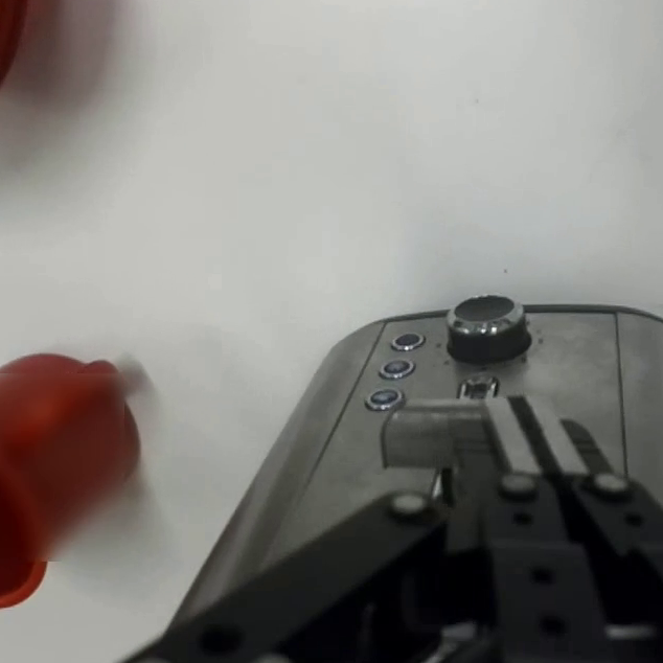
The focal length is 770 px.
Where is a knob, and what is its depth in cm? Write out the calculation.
Location: (487, 329)
Opposite edges: (448, 331), (527, 328)
Size in pixels = sqrt((527 - 448)^2 + (331 - 328)^2) = 79 px
Physical size: about 2.5 cm
Depth = focal length * physical size / size in pixels = 770 * 2.5 / 79 = 24.4 cm
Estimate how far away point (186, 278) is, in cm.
33.7
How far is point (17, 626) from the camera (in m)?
0.47
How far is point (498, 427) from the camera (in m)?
0.16
